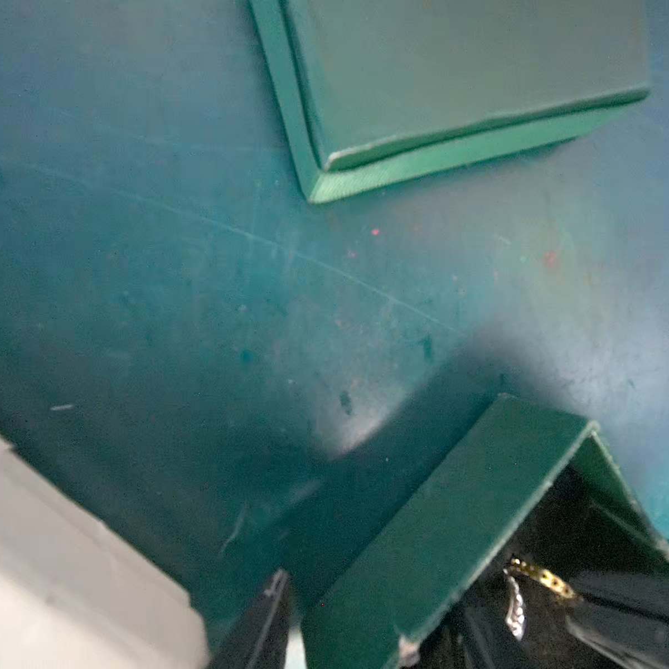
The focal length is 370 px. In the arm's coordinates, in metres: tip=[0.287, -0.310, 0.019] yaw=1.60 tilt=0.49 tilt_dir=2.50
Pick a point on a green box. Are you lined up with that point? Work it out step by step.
Green box: pixel (413, 87)
Going straight down, the gripper lands at: (372, 567)
Offset right in the image ≈ 0.003 m
Offset up in the image ≈ 0.100 m
Image right, in the arm's axes = (cos(yaw), sin(yaw)) = (cos(1.60), sin(1.60)) = (-0.029, 1.000)
Image up, in the arm's axes = (-sin(yaw), cos(yaw)) = (-1.000, -0.029)
Move = offset right · image right + offset up · image up = 0.003 · (-0.029, 1.000) + 0.100 · (-1.000, -0.029) = (-0.100, 0.000) m
Target = tip + move = (0.287, -0.310) + (-0.100, 0.000) = (0.187, -0.310) m
Length of the move = √((-0.100)² + 0.000²) = 0.100 m
Lined up (within 0.02 m)? 0.100 ≥ 0.02, so no
